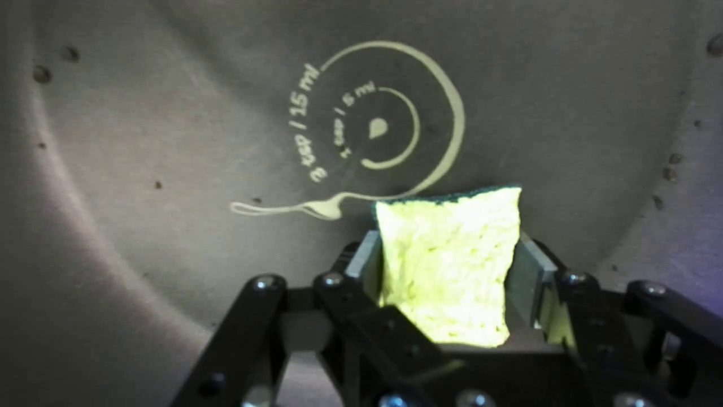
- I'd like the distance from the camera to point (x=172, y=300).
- From the lens, point (x=172, y=300) is about 6.9 in away.
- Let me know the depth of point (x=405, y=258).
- In this image, the depth of point (x=405, y=258) is roughly 5.8 in.
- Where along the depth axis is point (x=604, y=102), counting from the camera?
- Measured from the camera, point (x=604, y=102) is 5.8 in away.
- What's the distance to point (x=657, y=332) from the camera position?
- Point (x=657, y=332) has a depth from the camera of 4.3 in.
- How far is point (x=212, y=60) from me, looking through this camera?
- From the lens, point (x=212, y=60) is about 5.4 in away.
